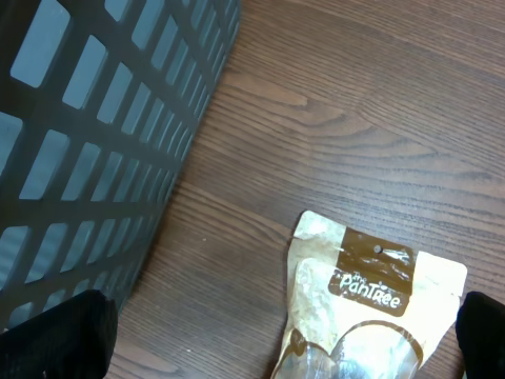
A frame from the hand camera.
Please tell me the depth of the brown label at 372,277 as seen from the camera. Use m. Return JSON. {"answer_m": 0.302}
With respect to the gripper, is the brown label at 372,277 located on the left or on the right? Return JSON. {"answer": "right"}
